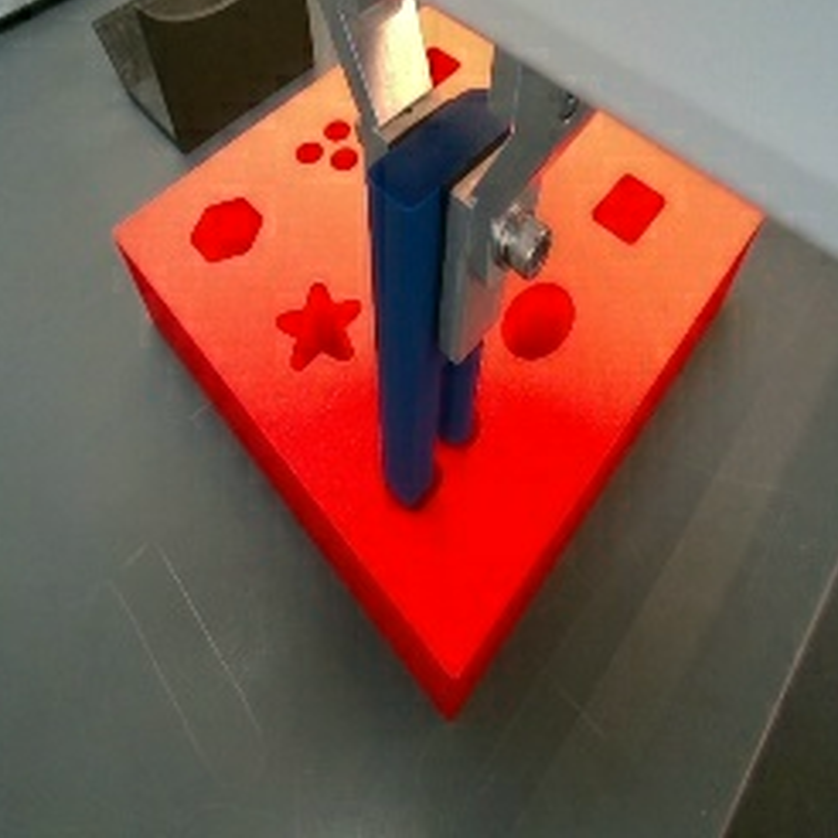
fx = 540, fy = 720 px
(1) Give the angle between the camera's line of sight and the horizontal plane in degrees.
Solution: 56
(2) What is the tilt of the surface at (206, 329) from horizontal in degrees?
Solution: 1
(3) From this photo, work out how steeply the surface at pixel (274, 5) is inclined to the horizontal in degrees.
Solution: 89
